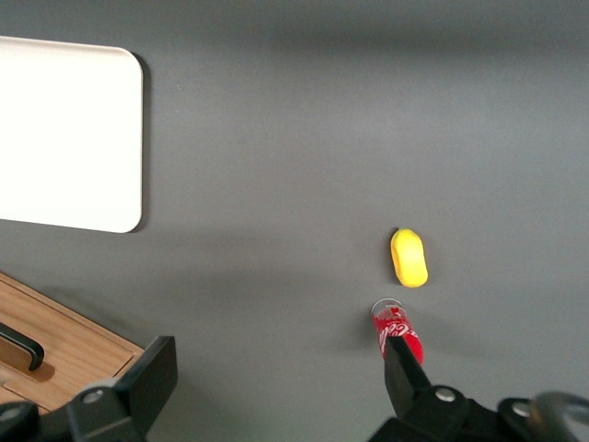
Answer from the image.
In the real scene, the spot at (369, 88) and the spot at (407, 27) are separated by 9.1 cm, point to point.
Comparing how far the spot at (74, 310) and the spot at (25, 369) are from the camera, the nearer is the spot at (25, 369).
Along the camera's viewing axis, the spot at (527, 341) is 54.7 cm out.
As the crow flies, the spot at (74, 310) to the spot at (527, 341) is 73.0 cm.
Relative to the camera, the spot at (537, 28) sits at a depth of 45.9 cm.
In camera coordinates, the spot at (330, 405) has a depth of 58.9 cm.
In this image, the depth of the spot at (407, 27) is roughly 46.7 cm.
